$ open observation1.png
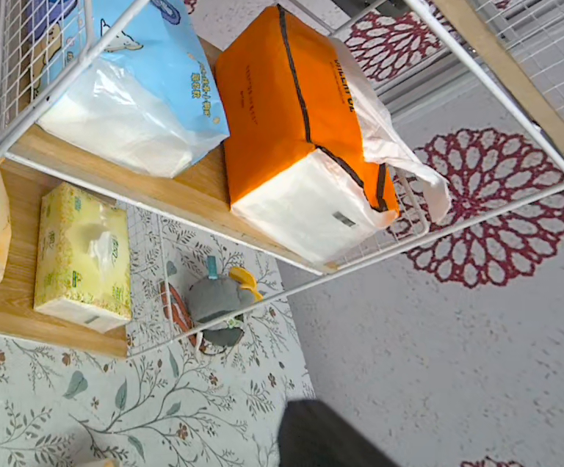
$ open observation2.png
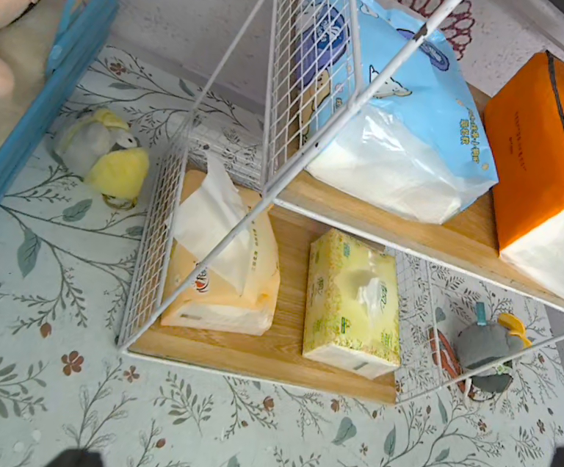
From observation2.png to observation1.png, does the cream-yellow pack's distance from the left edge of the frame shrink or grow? Shrink
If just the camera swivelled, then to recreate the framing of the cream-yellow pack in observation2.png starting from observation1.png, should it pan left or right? Left
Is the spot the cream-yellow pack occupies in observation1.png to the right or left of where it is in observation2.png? Left
